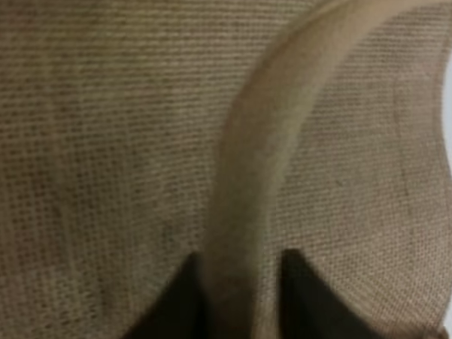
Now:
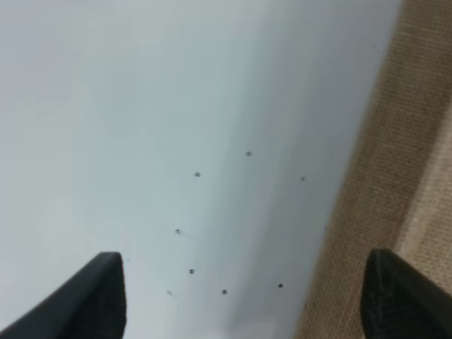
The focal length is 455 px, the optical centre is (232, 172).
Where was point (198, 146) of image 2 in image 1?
out of view
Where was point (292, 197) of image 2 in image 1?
out of view
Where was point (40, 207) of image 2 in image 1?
out of view
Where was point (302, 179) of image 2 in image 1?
out of view
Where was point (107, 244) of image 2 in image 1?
out of view
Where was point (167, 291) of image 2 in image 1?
out of view
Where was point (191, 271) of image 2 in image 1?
out of view
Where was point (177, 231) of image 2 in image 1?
out of view
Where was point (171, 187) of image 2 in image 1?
out of view
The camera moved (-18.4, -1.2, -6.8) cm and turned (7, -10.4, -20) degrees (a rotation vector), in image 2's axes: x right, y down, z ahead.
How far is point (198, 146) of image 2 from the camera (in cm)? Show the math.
Match in image 1: out of view, so can't triangulate
Depth ≈ 25.4 cm
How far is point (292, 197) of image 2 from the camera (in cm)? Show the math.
Match in image 1: out of view, so can't triangulate
Depth ≈ 26.3 cm
